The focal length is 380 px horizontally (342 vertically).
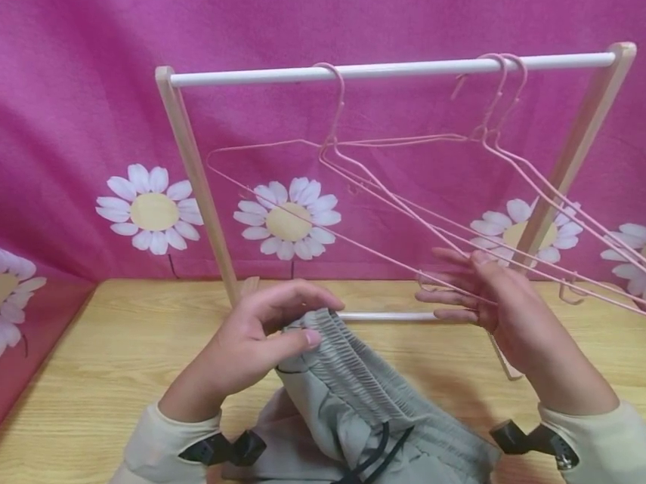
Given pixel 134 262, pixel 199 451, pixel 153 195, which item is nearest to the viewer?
pixel 199 451

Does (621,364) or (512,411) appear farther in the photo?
(621,364)

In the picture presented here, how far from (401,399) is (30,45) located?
63.7 cm

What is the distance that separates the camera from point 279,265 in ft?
2.367

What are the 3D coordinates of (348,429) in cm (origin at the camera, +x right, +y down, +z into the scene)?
(2.4, 21.0, 39.0)

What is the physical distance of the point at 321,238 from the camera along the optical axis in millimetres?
681

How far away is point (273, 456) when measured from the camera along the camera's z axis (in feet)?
1.503

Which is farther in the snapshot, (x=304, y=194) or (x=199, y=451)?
(x=304, y=194)

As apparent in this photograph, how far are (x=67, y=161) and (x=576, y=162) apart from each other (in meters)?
0.647

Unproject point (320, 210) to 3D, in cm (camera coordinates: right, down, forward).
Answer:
(-0.5, -5.9, 64.9)

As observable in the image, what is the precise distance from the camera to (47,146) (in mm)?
491

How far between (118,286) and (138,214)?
0.210m

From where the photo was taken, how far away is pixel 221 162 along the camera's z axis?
1.869 feet

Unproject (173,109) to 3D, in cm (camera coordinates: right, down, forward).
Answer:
(-15.2, -15.1, 37.3)

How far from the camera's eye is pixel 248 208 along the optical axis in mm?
633

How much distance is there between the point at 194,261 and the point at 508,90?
1.886ft

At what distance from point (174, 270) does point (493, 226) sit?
1.891ft

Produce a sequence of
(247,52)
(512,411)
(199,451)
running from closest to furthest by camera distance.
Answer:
(199,451)
(247,52)
(512,411)

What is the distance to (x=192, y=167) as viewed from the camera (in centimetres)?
42.5

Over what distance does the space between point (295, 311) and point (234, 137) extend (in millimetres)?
304

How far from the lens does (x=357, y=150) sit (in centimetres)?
58.0

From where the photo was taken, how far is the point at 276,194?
62.2 cm

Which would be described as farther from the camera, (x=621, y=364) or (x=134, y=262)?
(x=134, y=262)
